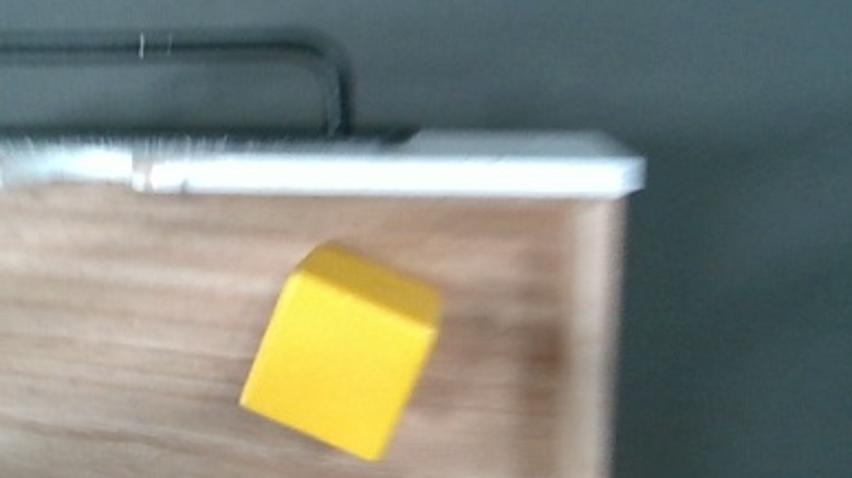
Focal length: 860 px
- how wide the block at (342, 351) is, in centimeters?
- 4.9 centimeters.
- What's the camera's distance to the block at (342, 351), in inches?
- 10.4 inches.
